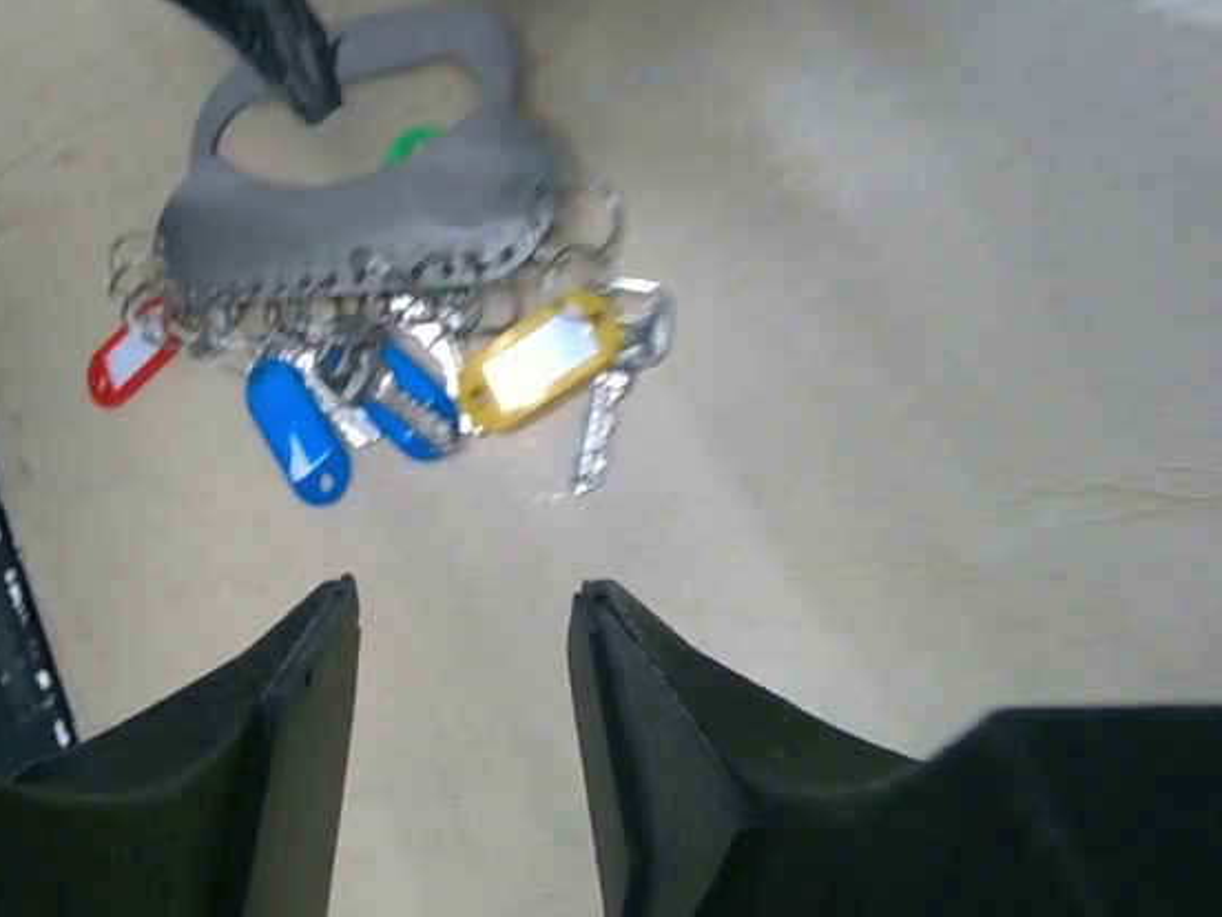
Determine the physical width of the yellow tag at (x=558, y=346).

2.3 centimeters

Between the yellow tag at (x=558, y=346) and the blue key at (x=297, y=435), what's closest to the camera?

The yellow tag

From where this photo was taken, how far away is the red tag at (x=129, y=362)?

32.6 centimeters

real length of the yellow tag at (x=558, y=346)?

4.8 centimeters

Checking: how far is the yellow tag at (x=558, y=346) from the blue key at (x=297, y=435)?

8.7 centimeters

